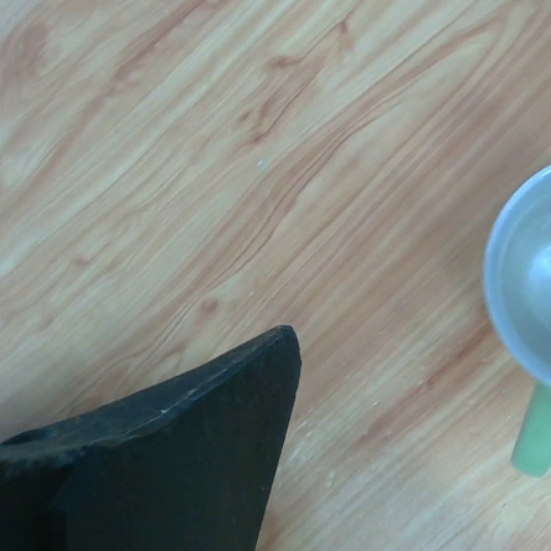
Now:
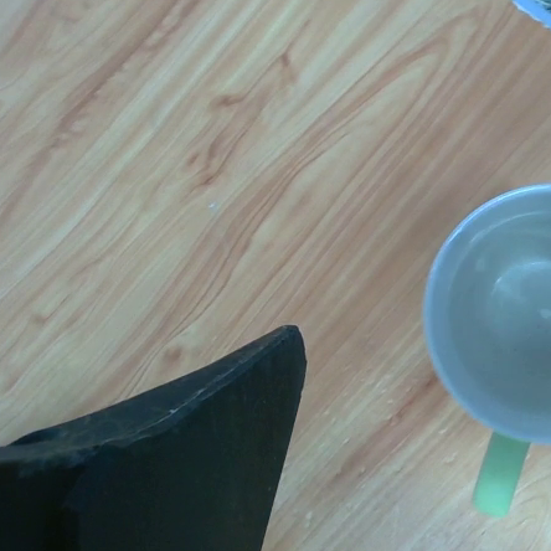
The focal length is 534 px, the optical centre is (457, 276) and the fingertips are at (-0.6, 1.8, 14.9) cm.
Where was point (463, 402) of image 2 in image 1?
[515, 356]
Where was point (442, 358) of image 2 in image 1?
[500, 317]
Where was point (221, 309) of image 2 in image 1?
[261, 265]
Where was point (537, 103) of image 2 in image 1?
out of view
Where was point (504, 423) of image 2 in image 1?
out of view
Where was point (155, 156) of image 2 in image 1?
[208, 111]
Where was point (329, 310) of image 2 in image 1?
[368, 274]
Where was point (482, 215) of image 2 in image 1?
[546, 175]
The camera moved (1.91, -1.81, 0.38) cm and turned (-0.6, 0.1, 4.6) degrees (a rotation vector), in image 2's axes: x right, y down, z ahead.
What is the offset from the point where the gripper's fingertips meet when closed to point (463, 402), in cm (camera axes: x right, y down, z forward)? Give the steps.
Same point in image 1: (515, 356)
Lens distortion: small
Without the rotation = (515, 356) rotated by (0.6, -0.1, -4.6) degrees = (520, 345)
Shift in x = 520 - 463 = 57 px
Pixels from centre = 520 - 457 = 63 px
Depth = (focal length * move right - pixels from centre * move ahead) / shift = (534 * 1.91 - 63 * 0.38) / 57 = (1019.94 - 23.94) / 57 = 996 / 57 = 17.5 cm
Right of the camera = (x - centre x) * depth / focal length = (463 - 457) * 17.5 / 534 = 0.2 cm
Down from the camera = (y - centre y) * depth / focal length = (402 - 276) * 17.5 / 534 = 4.1 cm
From the fingertips = (right, down, depth) - fingertips = (0.2, 4.1, 17.5) - (-0.6, 1.8, 14.9) = (0.8, 2.3, 2.6) cm
Would the fingertips close on that exact spot? no
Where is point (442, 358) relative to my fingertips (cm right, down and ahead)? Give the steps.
Same point in image 1: (500, 317)
Lens distortion: small
Without the rotation = (500, 317) rotated by (0.6, -0.1, -4.6) degrees = (502, 308)
Shift in x = 502 - 442 = 60 px
Pixels from centre = 502 - 457 = 45 px
Depth = (focal length * move right - pixels from centre * move ahead) / shift = (534 * 1.91 - 45 * 0.38) / 60 = (1019.94 - 17.1) / 60 = 1002.84 / 60 = 16.7 cm
Right of the camera = (x - centre x) * depth / focal length = (442 - 457) * 16.7 / 534 = -0.5 cm
Down from the camera = (y - centre y) * depth / focal length = (358 - 276) * 16.7 / 534 = 2.6 cm
From the fingertips = (right, down, depth) - fingertips = (-0.5, 2.6, 16.7) - (-0.6, 1.8, 14.9) = (0.1, 0.8, 1.8) cm
Would the fingertips close on that exact spot? no
